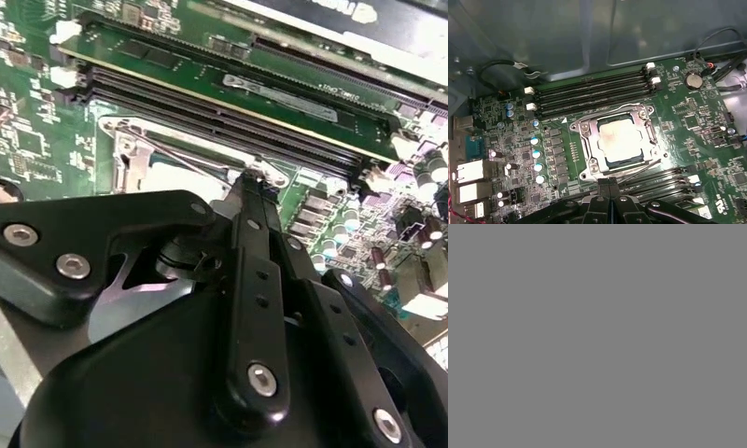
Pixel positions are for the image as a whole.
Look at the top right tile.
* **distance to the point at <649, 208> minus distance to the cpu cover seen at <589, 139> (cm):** -10.3
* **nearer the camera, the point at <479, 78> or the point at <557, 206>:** point at <557, 206>
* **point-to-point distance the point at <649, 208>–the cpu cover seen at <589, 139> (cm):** 11.2
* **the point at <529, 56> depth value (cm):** 18.3
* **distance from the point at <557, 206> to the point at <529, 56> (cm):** 14.3
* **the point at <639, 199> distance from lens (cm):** 19.2
